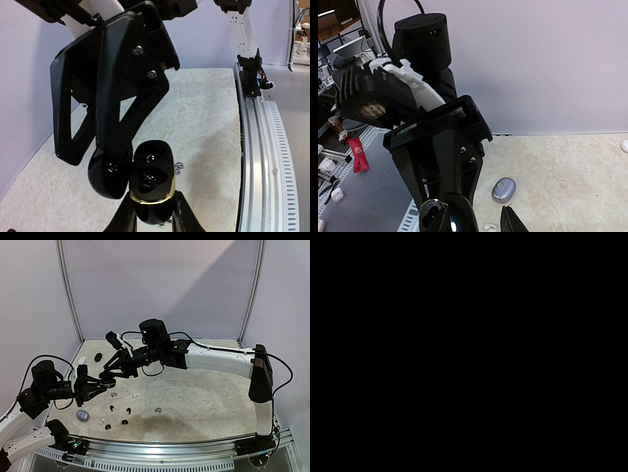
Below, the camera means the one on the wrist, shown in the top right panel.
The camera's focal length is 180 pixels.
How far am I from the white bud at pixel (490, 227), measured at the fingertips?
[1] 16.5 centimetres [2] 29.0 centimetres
2
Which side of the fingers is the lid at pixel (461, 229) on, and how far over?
left 0.8 centimetres
